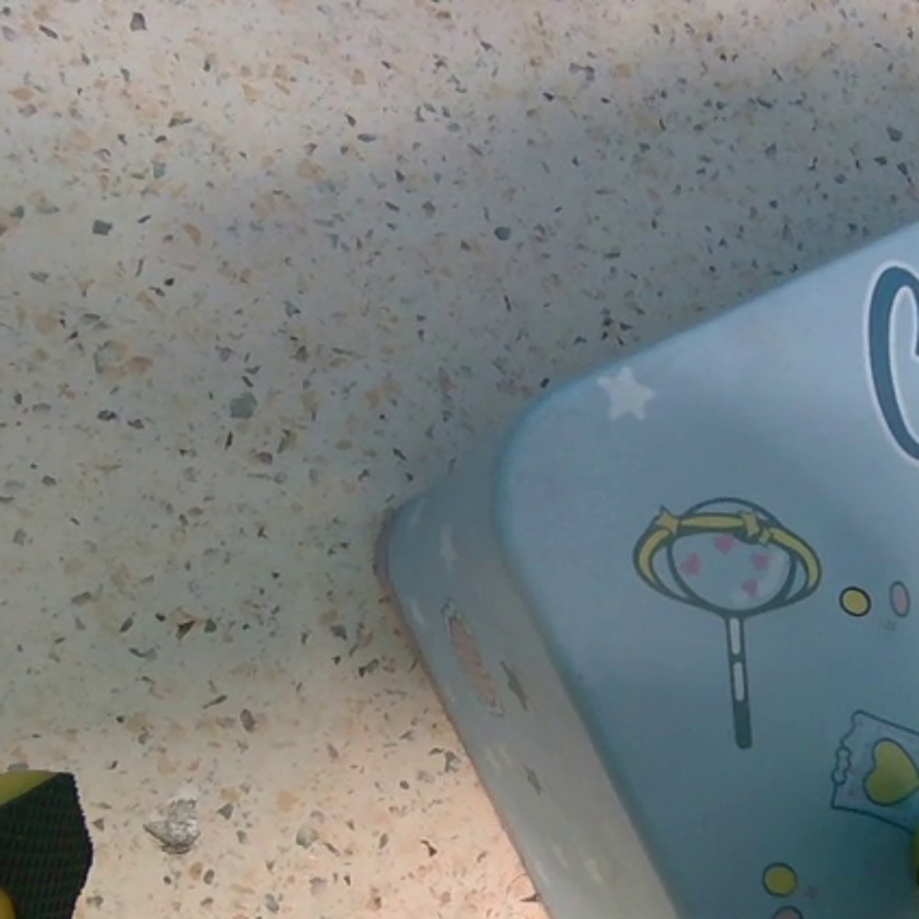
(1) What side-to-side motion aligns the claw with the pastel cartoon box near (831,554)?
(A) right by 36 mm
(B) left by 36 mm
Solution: (A)
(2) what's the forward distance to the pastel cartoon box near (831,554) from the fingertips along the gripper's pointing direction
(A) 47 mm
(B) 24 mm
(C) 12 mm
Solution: (C)
